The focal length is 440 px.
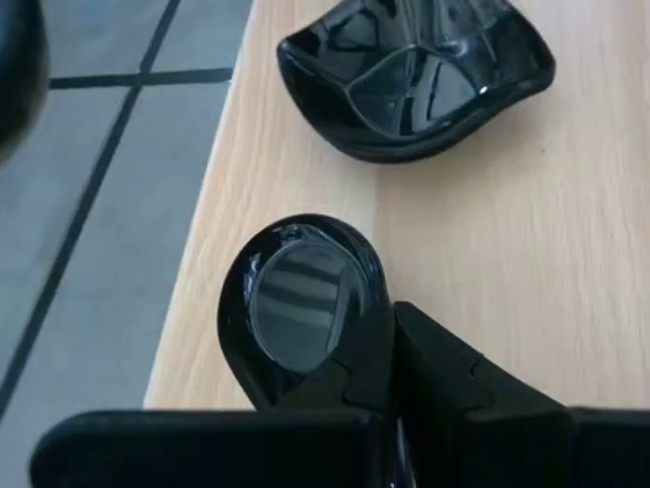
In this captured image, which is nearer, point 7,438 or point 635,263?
point 635,263

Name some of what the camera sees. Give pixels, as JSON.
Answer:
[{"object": "teardrop mini plate", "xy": [304, 305]}]

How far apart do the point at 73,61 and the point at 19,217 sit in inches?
33.14

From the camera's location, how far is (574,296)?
0.847 feet

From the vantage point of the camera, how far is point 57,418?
56.81 inches

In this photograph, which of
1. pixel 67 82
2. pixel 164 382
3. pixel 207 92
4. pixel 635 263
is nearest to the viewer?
pixel 164 382

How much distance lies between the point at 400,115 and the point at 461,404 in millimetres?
130

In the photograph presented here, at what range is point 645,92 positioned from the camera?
308 mm

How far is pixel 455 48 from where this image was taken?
0.560 feet

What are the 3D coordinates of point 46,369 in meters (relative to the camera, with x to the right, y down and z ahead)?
(-0.939, 0.425, 1.533)

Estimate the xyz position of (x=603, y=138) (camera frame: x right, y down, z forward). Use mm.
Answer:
(203, -77, 306)

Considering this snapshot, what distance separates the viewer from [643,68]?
0.315m

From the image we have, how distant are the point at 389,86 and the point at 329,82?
2.4cm

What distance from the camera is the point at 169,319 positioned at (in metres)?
0.197

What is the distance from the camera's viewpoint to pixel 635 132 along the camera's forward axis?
29.9cm

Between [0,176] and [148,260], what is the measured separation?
1.026m

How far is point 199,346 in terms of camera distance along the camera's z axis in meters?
0.185

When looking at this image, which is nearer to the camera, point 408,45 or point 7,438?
point 408,45
